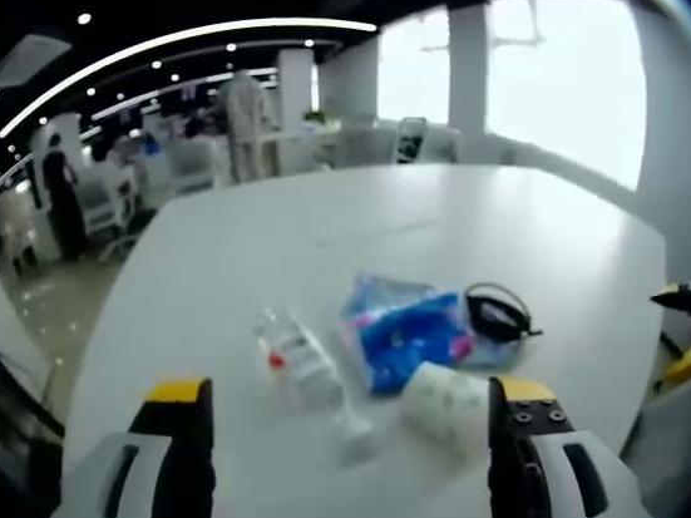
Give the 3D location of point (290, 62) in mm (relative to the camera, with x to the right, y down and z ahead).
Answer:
(-1147, -4118, 4360)

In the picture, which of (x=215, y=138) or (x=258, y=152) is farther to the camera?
(x=258, y=152)

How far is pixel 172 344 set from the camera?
28.4 centimetres

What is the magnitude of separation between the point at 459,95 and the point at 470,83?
0.235 metres

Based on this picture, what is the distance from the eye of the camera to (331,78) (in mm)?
5022

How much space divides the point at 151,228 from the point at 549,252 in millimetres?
1053

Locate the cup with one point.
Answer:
(447,400)

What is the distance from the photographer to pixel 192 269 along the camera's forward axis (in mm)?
442

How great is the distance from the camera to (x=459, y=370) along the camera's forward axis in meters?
0.256

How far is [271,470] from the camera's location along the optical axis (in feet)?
0.546

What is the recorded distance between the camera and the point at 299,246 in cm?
50.6

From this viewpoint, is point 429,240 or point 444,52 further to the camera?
point 444,52

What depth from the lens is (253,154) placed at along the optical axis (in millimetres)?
2359

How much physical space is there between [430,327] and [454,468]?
15.2 cm

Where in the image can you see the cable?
(497, 315)

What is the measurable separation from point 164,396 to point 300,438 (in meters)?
0.162

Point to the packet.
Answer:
(405,336)

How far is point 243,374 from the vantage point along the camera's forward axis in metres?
0.257

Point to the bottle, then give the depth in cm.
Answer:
(297,361), 22.1 cm

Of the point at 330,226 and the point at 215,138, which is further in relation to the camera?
the point at 215,138

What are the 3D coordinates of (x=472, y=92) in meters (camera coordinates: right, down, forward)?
(1.430, -1.918, 2.350)
